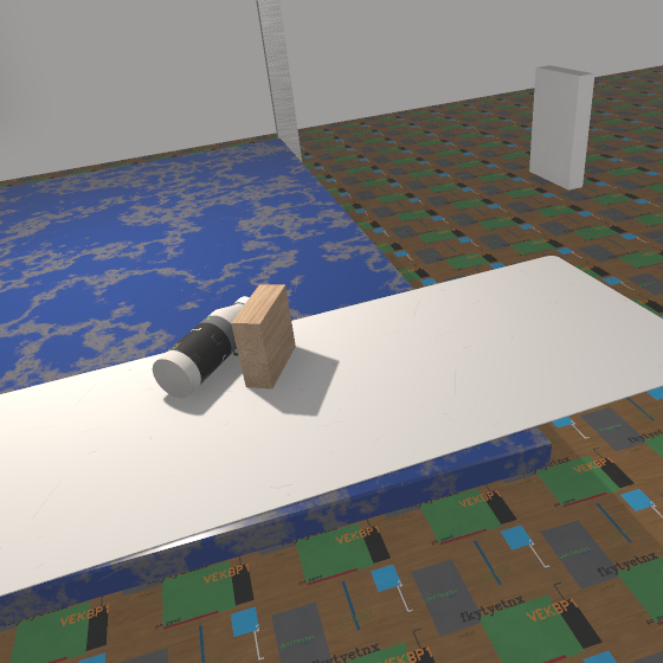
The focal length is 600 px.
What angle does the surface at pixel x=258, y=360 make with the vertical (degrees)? 0 degrees.
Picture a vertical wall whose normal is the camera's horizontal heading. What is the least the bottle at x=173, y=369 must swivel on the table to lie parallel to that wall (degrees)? 65 degrees.
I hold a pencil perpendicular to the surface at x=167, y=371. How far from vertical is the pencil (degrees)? 90 degrees.
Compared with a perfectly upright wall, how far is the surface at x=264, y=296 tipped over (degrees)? 90 degrees.
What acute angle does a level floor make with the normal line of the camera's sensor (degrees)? 31 degrees.
